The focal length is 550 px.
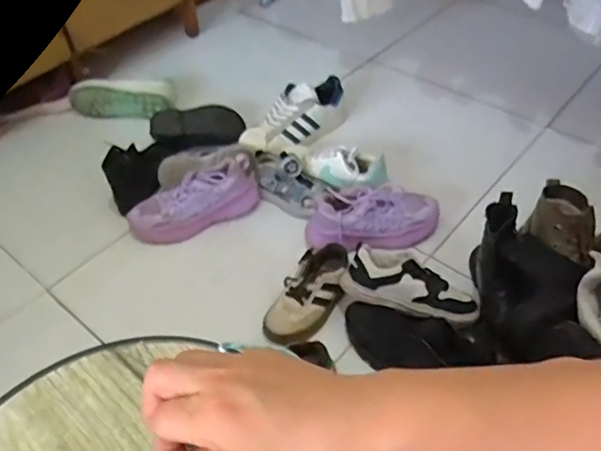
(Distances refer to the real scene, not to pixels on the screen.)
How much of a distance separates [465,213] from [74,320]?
78.9 centimetres

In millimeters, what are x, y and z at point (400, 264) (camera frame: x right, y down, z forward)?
(160, 63, 883)

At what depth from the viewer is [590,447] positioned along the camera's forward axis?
28.2 centimetres

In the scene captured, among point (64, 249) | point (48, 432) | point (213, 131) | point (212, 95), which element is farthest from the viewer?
point (212, 95)

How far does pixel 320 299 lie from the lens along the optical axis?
93.3cm

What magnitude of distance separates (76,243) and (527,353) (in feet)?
2.702

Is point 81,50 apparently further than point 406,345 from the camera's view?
Yes

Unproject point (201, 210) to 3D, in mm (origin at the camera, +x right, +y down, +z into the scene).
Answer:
(-191, -29, 1070)

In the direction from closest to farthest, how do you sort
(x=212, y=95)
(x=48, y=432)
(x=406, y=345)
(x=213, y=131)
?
(x=48, y=432)
(x=406, y=345)
(x=213, y=131)
(x=212, y=95)

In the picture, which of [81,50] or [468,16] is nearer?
[468,16]

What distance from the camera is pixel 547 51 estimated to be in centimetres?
123.6

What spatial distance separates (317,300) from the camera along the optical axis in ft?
3.044

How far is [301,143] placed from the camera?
1.241 m

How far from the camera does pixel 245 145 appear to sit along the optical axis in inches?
46.77

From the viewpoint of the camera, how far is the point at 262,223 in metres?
1.124

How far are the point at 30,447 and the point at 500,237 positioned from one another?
717mm

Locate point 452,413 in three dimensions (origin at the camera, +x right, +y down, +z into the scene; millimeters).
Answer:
(76, 94, 278)

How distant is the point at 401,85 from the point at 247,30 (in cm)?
51.0

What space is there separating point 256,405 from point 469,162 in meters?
1.234

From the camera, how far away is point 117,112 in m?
1.359

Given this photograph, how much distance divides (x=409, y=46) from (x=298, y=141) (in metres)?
0.424

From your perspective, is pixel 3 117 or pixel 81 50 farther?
pixel 81 50

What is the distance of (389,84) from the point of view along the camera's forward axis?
4.782 ft
